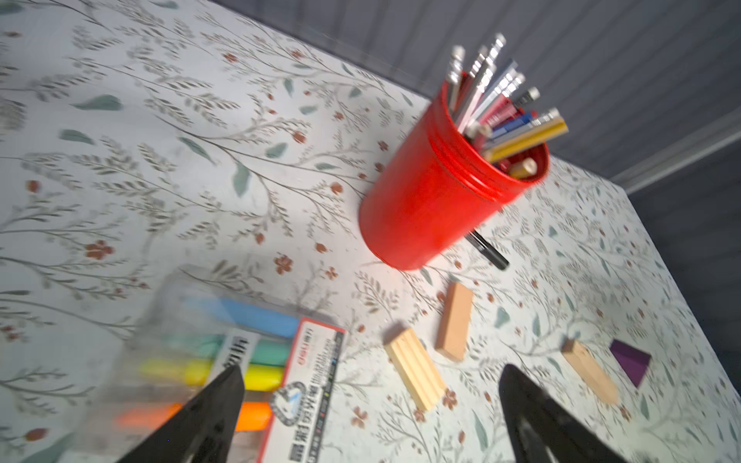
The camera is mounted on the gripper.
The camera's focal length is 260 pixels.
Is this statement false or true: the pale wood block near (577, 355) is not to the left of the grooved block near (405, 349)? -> True.
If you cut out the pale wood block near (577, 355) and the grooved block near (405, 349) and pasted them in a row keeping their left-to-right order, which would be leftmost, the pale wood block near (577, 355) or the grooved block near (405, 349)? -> The grooved block.
